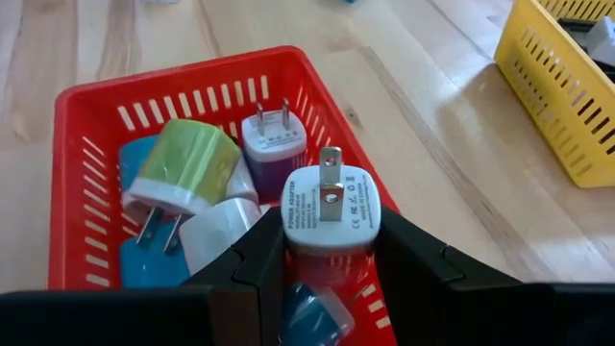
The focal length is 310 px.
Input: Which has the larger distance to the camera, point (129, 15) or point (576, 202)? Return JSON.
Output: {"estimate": "point (129, 15)"}
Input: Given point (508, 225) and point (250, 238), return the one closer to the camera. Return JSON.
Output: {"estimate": "point (250, 238)"}
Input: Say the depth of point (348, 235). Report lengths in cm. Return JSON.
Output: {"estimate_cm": 9.0}
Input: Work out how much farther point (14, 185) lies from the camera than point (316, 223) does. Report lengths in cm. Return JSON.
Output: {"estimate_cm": 8.0}
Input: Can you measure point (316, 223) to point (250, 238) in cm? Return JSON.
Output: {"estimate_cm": 2.1}
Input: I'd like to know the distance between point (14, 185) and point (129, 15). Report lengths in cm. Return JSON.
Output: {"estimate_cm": 16.5}
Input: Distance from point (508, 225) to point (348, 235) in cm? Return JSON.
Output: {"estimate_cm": 14.6}
